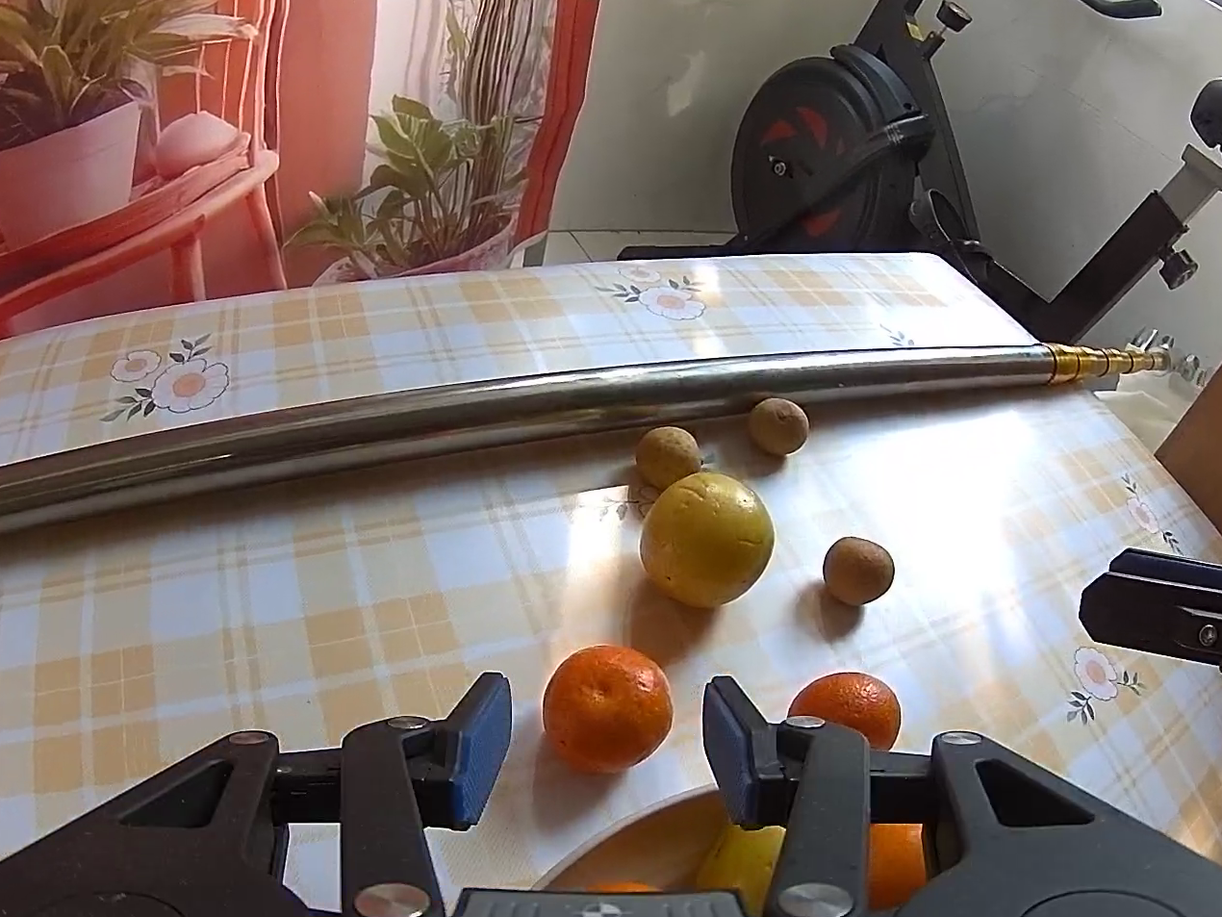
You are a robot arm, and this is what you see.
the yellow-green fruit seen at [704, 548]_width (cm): 4
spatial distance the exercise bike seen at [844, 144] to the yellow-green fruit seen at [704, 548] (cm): 109
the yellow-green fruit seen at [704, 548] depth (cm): 24
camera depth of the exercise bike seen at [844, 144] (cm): 103
